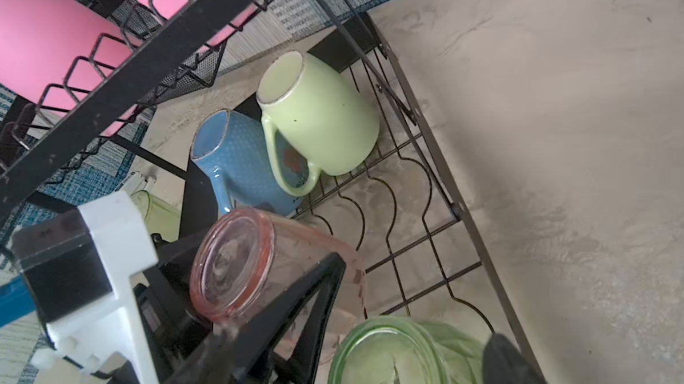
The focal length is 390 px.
Using clock directions with 12 straight ahead, is the blue mug at (230, 156) nearer 9 o'clock or 3 o'clock for someone behind the camera facing the same way? 9 o'clock
If the robot shifts sideways to the camera's right, does it go toward or away from the blue mug at (230, 156)? away from
